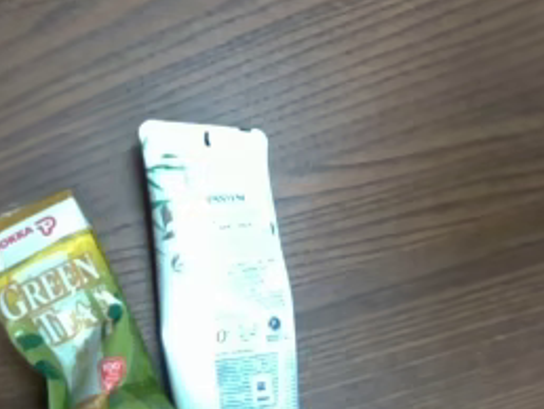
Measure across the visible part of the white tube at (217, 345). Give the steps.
Physical size ≈ 5.9 cm
Edges: (165, 351), (293, 337)
Apparent size = sqrt((293 - 165)^2 + (351 - 337)^2) = 129 px
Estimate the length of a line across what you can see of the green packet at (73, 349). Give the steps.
Physical size ≈ 4.8 cm
Edges: (31, 365), (136, 328)
Apparent size = sqrt((136 - 31)^2 + (365 - 328)^2) = 111 px
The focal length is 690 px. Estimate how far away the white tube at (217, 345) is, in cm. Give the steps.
Depth = focal length * physical size / apparent size = 690 * 5.9 / 129 = 31.6 cm
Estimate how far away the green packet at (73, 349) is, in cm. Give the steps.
Depth = focal length * physical size / apparent size = 690 * 4.8 / 111 = 29.8 cm
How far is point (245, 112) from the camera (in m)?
0.37
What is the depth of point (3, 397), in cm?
33.3
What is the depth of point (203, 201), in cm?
32.2
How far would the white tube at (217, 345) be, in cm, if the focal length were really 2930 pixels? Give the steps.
Depth = focal length * physical size / apparent size = 2930 * 5.9 / 129 = 134.0 cm
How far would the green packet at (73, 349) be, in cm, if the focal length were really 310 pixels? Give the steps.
Depth = focal length * physical size / apparent size = 310 * 4.8 / 111 = 13.4 cm
